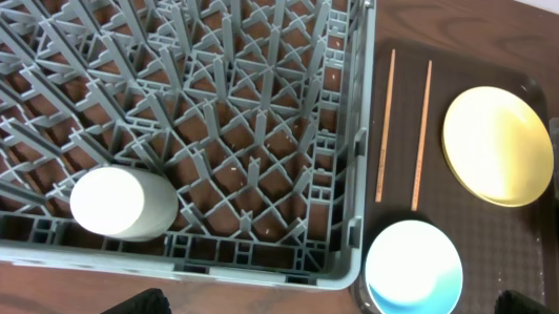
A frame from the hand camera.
Input: If I wanted my jaws lined up with the white cup, how far would I slide sideways? Answer in centimeters. Just the number. Count right as positive.
Output: -18.1
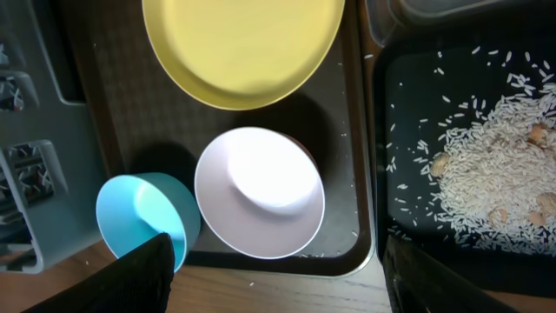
Input: If I wanted my jaws lined up with the black tray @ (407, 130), how far would I slide sideways? Answer in centimeters. Just the number. Positive means right.
Output: 10.9
